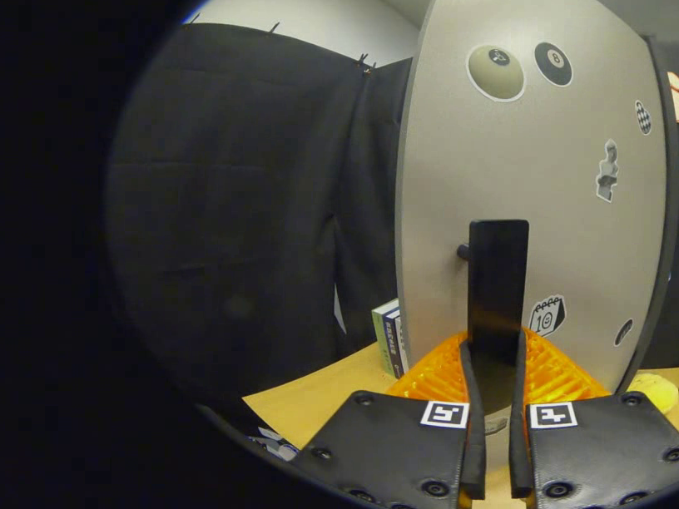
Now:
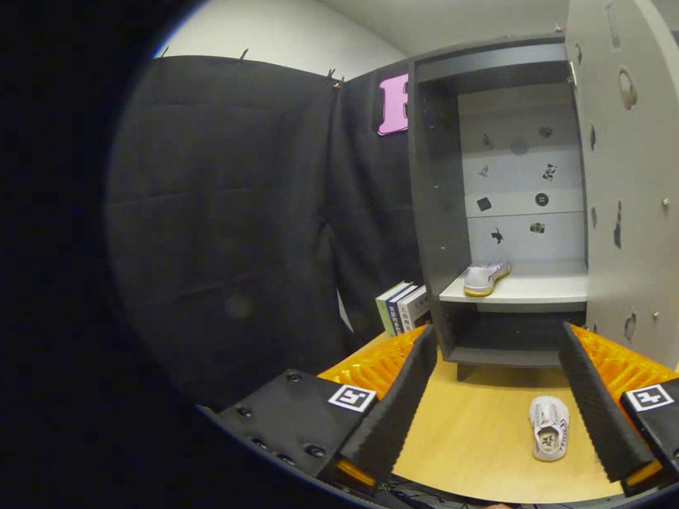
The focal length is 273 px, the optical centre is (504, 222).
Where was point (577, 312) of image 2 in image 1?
hidden
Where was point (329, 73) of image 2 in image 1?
[361, 58]
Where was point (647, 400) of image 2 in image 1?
on the gripper
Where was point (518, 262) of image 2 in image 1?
hidden
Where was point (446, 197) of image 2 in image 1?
hidden
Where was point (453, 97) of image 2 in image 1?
hidden
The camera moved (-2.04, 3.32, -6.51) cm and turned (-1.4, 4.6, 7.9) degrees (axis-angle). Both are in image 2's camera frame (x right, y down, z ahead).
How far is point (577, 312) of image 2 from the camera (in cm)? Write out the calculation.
In image 1: hidden, so can't triangulate
Depth ~ 76.7 cm
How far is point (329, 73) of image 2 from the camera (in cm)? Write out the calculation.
In image 1: (361, 58)
Lens distortion: too large to triangulate
Depth ~ 89.0 cm
